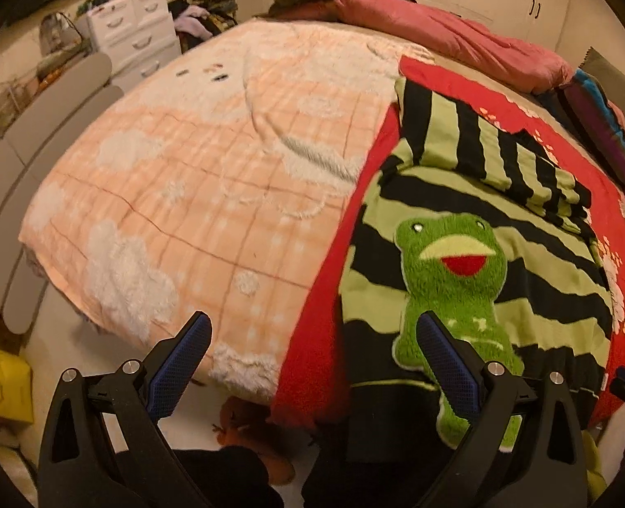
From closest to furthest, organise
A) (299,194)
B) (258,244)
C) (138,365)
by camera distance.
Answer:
1. (138,365)
2. (258,244)
3. (299,194)

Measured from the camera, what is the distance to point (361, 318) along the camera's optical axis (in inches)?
6.10

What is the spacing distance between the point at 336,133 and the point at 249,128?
11.0 centimetres

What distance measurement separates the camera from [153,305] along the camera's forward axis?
0.184 metres

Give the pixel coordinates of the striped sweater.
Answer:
(539, 313)

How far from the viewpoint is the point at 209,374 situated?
0.571 feet

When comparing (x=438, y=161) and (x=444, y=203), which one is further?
(x=438, y=161)

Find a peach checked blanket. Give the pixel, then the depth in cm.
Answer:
(198,181), 24.0 cm

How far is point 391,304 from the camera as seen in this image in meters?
0.173

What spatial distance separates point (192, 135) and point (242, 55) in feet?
1.070

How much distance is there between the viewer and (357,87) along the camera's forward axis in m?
0.355

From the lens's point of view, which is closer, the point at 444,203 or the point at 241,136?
the point at 444,203

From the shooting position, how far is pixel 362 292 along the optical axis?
0.563 feet

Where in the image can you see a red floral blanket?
[317, 346]

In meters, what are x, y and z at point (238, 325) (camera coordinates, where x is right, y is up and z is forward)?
(-0.055, -0.054, 0.181)

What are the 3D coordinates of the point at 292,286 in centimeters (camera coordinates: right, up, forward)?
(-1.5, -2.5, 19.3)

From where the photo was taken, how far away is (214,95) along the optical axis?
33.2 centimetres

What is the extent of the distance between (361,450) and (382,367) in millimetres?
48

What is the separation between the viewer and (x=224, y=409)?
18.94 inches

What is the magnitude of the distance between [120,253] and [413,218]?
279 mm
